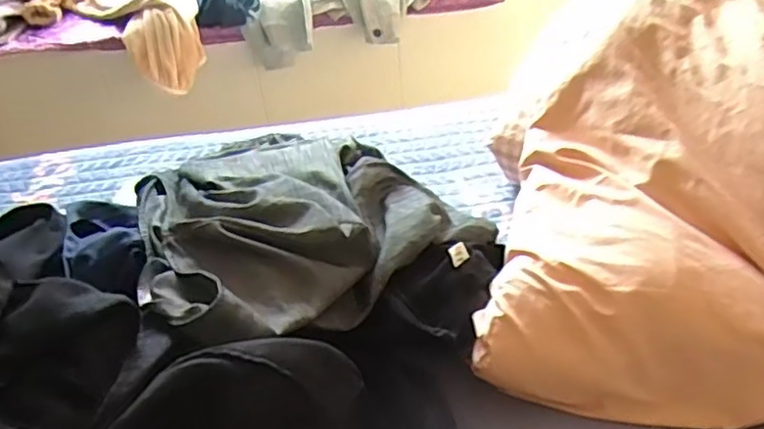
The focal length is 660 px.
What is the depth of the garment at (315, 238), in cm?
75.0
